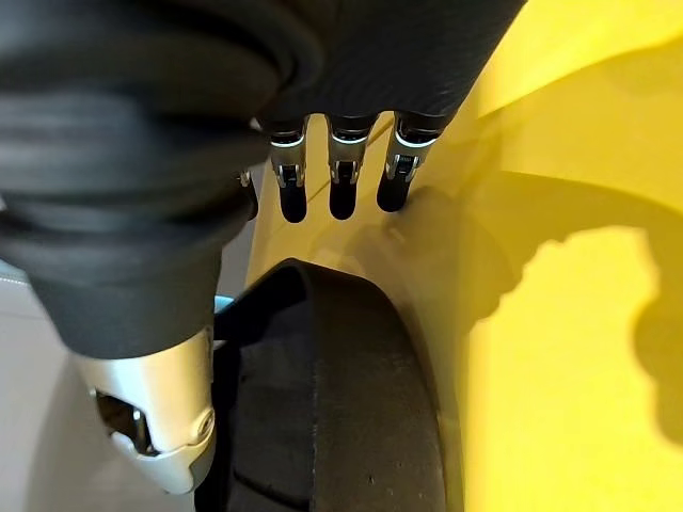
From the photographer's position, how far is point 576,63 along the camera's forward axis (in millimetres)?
103

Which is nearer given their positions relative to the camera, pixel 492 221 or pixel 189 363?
pixel 189 363

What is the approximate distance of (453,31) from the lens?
0.064 metres

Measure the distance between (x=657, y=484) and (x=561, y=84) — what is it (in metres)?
0.112

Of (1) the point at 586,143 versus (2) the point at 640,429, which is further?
(1) the point at 586,143

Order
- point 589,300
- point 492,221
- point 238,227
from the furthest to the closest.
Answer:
1. point 492,221
2. point 589,300
3. point 238,227

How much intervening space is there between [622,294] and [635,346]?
0.013 metres

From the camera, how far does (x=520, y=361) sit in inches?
4.17

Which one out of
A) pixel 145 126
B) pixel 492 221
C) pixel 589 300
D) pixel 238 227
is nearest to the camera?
pixel 145 126

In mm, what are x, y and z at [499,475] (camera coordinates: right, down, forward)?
(55, 64, 106)

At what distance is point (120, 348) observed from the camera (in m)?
0.069

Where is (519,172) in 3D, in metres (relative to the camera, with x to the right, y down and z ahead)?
(0.067, -0.034, 0.116)

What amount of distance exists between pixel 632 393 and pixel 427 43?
92 mm

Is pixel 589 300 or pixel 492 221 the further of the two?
pixel 492 221

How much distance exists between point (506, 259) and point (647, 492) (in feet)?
0.226

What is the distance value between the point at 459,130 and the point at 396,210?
48mm

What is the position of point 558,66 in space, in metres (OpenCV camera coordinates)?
(0.075, -0.066, 0.108)

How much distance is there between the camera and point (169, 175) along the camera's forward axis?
48 mm

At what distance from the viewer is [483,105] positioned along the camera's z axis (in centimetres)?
13.5

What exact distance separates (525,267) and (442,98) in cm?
6.0

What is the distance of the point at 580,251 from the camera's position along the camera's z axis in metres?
0.096

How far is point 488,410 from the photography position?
113mm

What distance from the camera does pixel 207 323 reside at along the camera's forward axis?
0.077 meters
